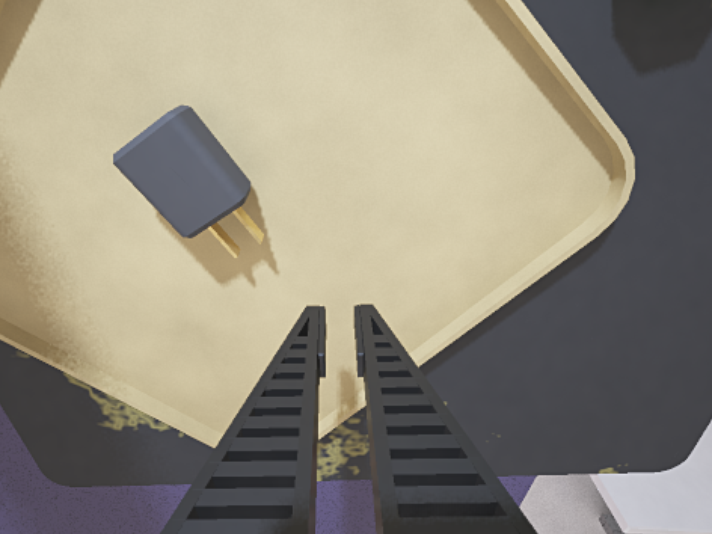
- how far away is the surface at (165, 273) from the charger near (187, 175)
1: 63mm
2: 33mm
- 1
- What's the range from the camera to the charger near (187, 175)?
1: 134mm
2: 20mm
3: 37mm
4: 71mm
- 1
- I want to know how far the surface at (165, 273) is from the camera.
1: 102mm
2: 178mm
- 2
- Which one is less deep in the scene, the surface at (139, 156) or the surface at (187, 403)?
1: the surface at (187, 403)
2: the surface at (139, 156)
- 2
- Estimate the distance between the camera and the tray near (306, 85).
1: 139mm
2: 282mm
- 1
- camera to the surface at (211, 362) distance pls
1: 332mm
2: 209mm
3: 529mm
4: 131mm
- 2
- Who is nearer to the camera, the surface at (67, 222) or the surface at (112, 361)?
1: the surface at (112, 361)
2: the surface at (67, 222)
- 2
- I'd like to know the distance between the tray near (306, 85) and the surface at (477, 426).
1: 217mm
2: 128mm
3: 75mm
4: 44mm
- 1
